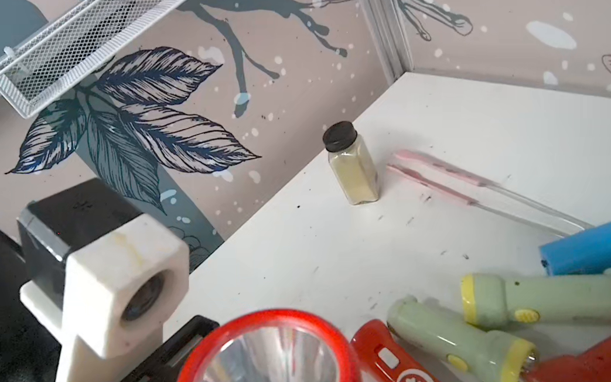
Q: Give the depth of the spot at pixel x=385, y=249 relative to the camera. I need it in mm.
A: 489 mm
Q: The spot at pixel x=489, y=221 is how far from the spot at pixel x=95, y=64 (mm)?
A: 467 mm
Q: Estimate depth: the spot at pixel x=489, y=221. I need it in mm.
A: 455 mm
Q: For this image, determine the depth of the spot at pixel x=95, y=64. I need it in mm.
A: 426 mm
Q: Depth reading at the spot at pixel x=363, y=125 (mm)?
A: 693 mm
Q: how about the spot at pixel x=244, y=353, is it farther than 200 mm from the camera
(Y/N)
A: N
